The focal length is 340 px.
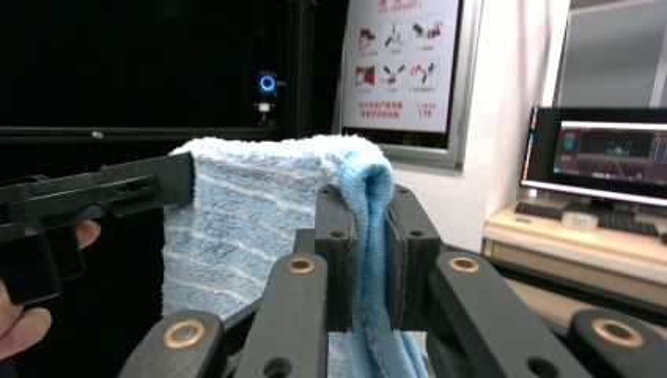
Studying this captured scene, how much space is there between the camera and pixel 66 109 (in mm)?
918

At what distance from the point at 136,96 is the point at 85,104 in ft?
0.446

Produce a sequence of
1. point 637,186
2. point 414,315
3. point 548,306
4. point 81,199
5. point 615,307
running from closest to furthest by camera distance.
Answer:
point 414,315 → point 81,199 → point 615,307 → point 548,306 → point 637,186

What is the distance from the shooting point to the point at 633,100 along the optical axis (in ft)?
4.653

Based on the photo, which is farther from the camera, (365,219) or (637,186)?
(637,186)

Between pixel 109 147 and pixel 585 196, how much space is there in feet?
5.710

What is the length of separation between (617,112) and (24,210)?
1682mm

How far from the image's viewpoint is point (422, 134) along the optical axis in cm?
134.1

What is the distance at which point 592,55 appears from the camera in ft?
4.881

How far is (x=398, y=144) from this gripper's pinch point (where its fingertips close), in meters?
1.337

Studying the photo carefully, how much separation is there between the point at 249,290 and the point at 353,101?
4.702ft

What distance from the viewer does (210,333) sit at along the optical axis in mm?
54

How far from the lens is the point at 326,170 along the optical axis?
0.379 ft

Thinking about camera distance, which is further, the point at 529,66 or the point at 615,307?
the point at 529,66

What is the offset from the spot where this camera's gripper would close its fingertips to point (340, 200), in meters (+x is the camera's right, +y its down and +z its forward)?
(-0.007, -0.003, -0.014)

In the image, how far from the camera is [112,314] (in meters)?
1.233

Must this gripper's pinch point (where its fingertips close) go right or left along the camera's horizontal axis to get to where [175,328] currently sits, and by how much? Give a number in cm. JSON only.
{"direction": "left", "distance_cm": 3.4}

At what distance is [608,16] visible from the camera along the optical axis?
4.718ft

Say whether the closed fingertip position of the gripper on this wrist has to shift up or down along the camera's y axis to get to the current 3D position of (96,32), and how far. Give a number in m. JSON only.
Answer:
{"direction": "up", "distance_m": 0.439}

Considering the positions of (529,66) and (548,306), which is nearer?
(548,306)

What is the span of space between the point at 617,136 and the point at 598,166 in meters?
0.125

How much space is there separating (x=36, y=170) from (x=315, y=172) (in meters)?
1.103

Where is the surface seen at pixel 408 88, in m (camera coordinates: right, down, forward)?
(0.297, -0.393, 1.347)

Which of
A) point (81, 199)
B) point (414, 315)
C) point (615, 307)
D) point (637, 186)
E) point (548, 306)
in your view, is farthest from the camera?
point (637, 186)

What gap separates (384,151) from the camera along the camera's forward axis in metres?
1.456

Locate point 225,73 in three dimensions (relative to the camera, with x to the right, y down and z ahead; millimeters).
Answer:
(-392, -423, 1250)

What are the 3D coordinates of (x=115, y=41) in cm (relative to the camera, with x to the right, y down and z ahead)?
(-62.4, -42.2, 97.5)
